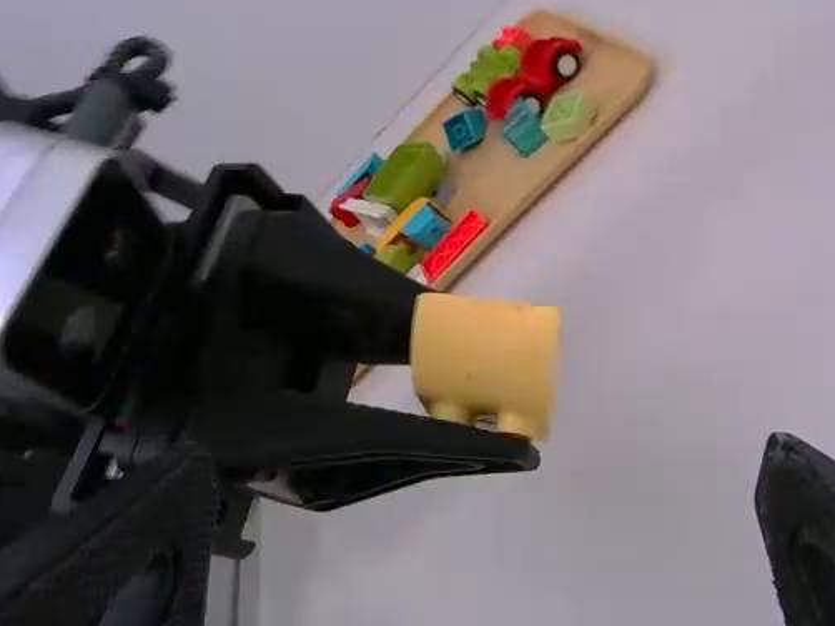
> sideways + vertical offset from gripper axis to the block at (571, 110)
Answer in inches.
Move the gripper 2.6 in to the right and 2.3 in down.
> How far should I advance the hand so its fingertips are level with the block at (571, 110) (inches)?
It's 16.2 in.
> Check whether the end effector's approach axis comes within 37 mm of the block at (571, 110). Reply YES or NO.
NO
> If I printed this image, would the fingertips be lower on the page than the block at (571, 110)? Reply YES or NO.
YES.
